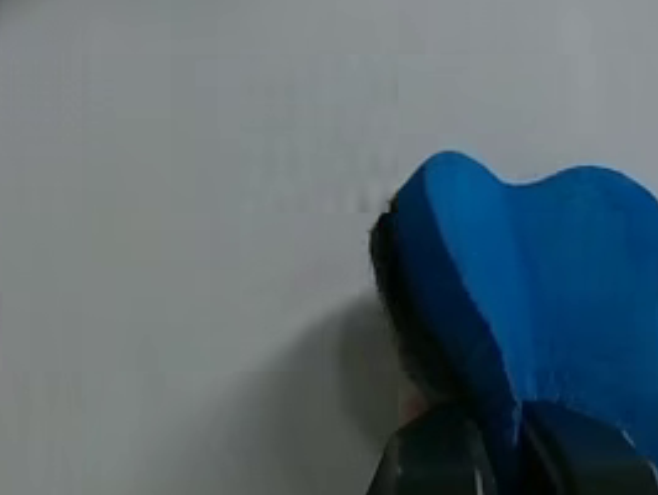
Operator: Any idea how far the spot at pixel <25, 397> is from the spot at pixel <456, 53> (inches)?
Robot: Approximately 3.1 inches.
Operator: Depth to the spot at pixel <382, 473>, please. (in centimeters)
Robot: The camera is 7.7 centimeters from the spot at pixel <382, 473>.
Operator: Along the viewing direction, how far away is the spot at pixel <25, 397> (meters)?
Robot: Somewhere near 0.128 meters.
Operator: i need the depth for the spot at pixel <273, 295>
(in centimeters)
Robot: Its depth is about 13.1 centimeters.
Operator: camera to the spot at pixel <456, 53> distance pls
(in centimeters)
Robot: 14.9 centimeters.
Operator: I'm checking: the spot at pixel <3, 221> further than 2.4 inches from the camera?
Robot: Yep
